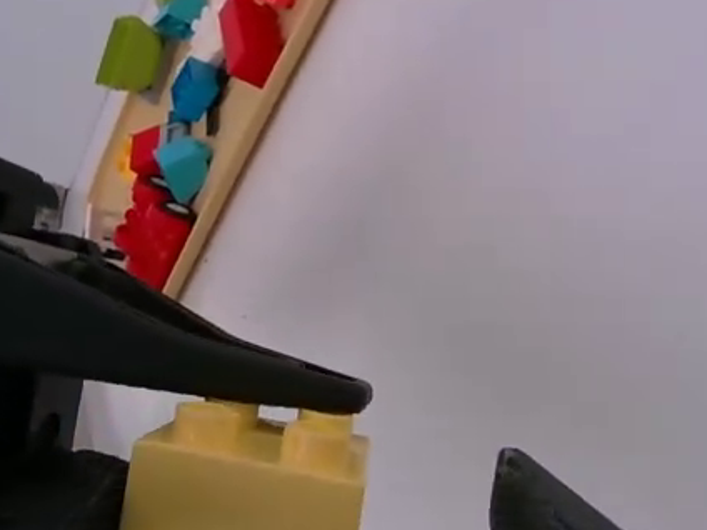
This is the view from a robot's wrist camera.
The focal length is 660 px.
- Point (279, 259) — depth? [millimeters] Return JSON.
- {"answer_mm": 360}
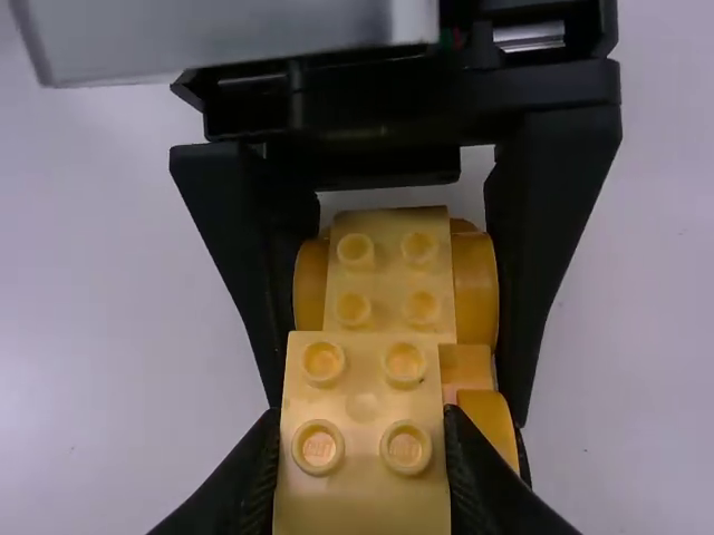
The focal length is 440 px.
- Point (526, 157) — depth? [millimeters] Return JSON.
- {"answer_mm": 92}
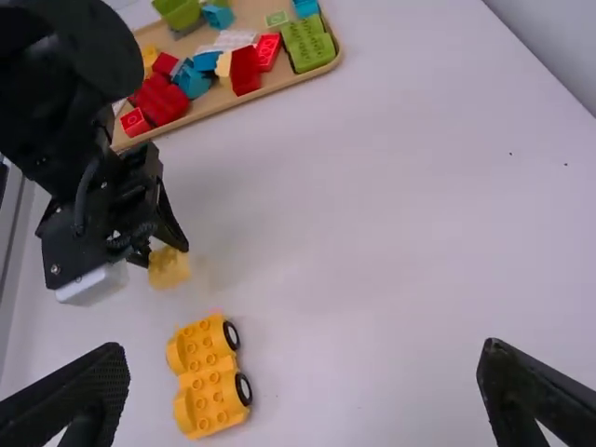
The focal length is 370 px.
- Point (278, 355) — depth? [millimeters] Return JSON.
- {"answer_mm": 327}
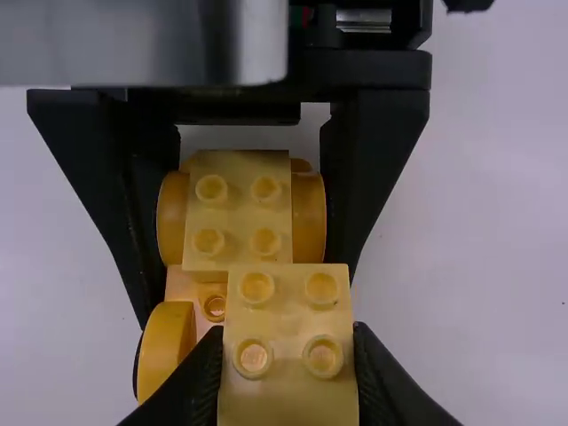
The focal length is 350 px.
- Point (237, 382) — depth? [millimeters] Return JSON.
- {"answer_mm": 80}
